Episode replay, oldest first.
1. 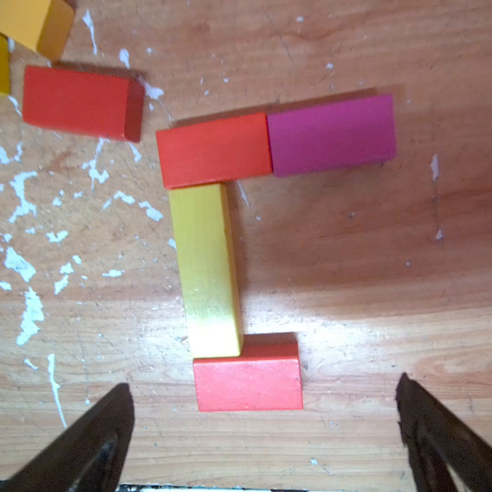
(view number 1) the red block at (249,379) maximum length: 2 in.
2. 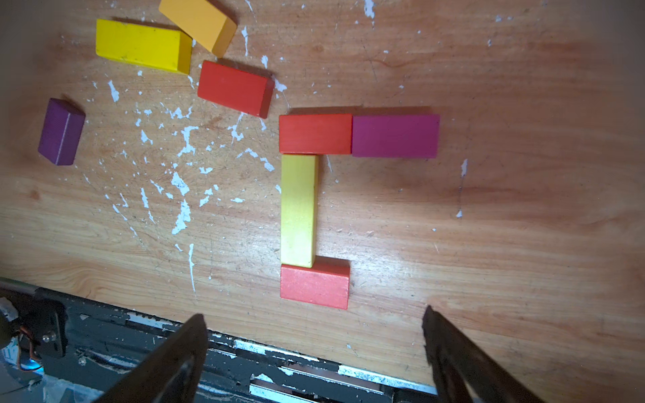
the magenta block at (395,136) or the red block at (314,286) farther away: The red block.
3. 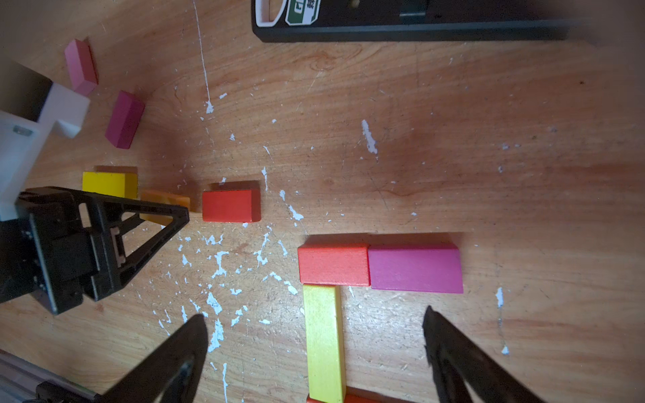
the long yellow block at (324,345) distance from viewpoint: 7 in.
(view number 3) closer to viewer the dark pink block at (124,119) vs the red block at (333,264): The red block.
